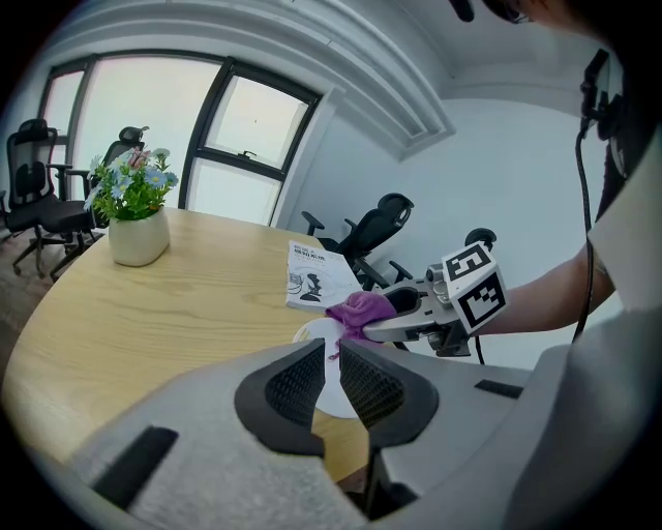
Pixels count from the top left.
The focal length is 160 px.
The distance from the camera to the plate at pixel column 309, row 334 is 22.1 cm.
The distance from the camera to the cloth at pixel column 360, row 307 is 21.0 cm.
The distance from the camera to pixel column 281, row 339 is 20.4 cm.
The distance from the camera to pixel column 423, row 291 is 21.4 cm.
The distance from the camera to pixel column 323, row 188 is 139.8 cm.
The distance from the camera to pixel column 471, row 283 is 12.5 cm.
